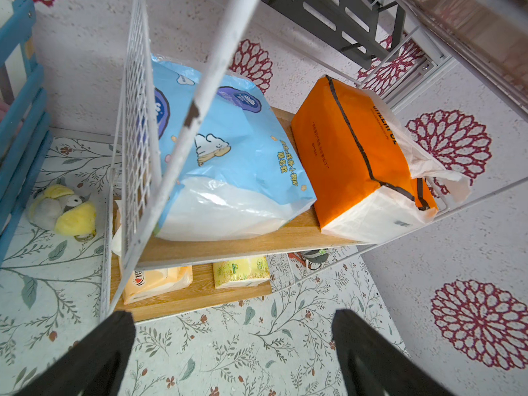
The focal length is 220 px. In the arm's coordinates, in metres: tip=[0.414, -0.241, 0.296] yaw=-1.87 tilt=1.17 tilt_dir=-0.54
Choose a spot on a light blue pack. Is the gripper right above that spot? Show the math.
Light blue pack: pixel (242, 190)
Spot straight below the gripper: (133, 356)
Error right in the picture ≈ -0.002 m
Error up in the picture ≈ 0.061 m
Picture right, in the arm's axes = (cos(yaw), sin(yaw)) = (cos(-1.87), sin(-1.87)) = (-0.295, -0.956)
Picture up, in the arm's axes = (-sin(yaw), cos(yaw)) = (0.956, -0.295)
Move = error right * picture right + error up * picture up = -0.002 * (-0.295, -0.956) + 0.061 * (0.956, -0.295) = (0.059, -0.016) m
Target = tip + move = (0.414, -0.241) + (0.059, -0.016) = (0.473, -0.257) m
Distance to move = sqrt(0.059^2 + (-0.016)^2) = 0.061 m
Lined up (within 0.02 m)? 0.061 >= 0.02, so no
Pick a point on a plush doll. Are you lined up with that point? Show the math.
Plush doll: pixel (59, 212)
Spot straight below the gripper: (133, 356)
Error right in the picture ≈ -0.140 m
Error up in the picture ≈ 0.144 m
Picture right, in the arm's axes = (cos(yaw), sin(yaw)) = (cos(-1.87), sin(-1.87)) = (-0.295, -0.956)
Picture up, in the arm's axes = (-sin(yaw), cos(yaw)) = (0.956, -0.295)
Move = error right * picture right + error up * picture up = -0.140 * (-0.295, -0.956) + 0.144 * (0.956, -0.295) = (0.179, 0.091) m
Target = tip + move = (0.414, -0.241) + (0.179, 0.091) = (0.593, -0.150) m
Distance to move = sqrt(0.179^2 + 0.091^2) = 0.201 m
Lined up (within 0.02 m)? 0.201 >= 0.02, so no
